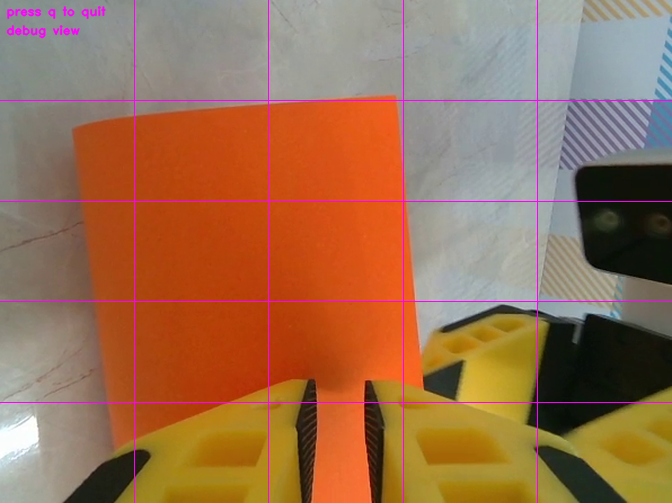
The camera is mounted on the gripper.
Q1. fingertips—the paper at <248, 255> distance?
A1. Around 3.6 centimeters.

